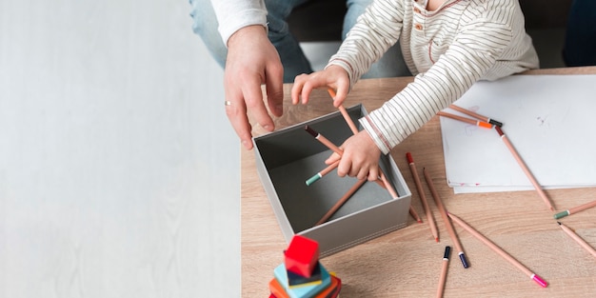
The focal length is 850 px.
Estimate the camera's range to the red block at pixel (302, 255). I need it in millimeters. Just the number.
947

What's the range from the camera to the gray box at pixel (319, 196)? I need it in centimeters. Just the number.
120.9

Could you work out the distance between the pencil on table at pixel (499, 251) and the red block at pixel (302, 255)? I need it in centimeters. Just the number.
32.5

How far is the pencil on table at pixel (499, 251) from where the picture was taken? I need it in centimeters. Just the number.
113.4

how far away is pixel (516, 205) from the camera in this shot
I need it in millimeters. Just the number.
1179

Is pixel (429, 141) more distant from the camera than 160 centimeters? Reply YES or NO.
NO

